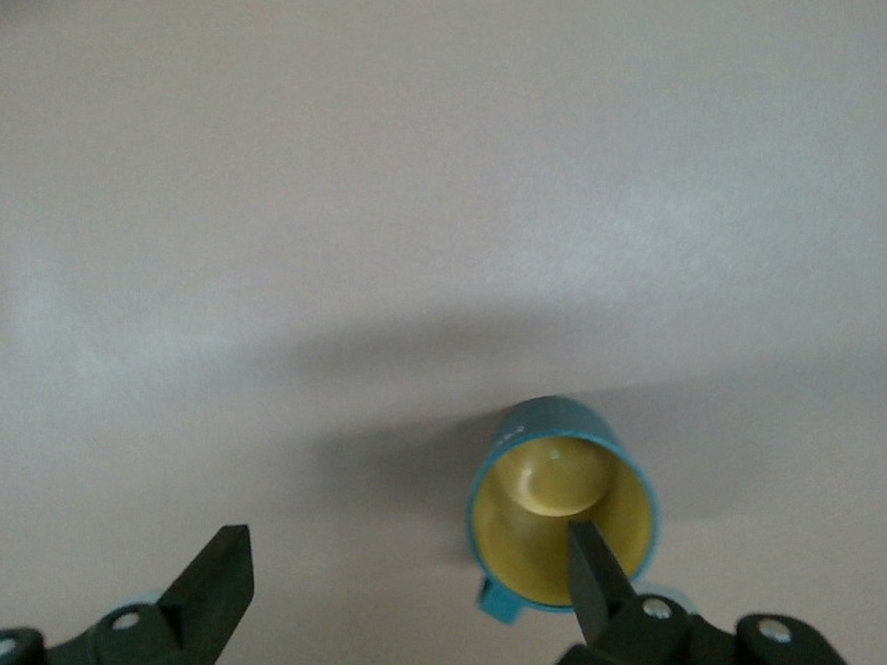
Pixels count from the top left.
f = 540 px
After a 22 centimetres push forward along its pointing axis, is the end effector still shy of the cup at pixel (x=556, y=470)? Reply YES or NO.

NO

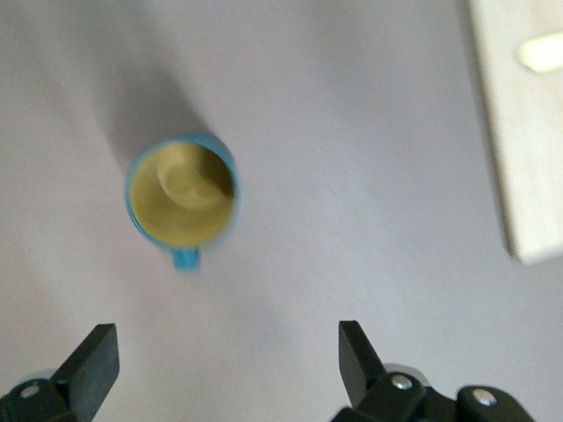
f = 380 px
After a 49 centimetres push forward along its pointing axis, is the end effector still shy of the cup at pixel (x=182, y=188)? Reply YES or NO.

NO

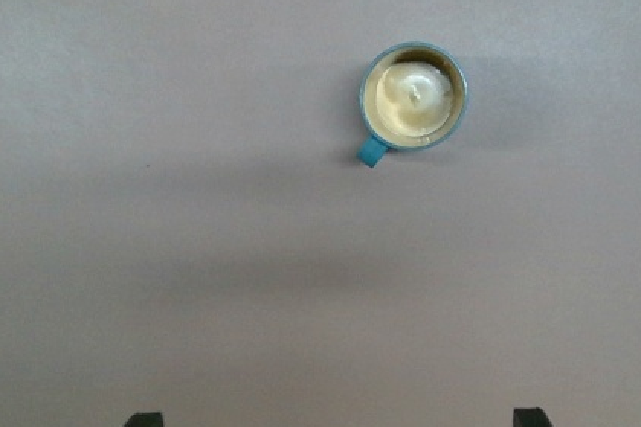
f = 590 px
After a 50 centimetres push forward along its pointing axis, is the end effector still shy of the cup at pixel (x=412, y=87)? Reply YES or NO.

NO

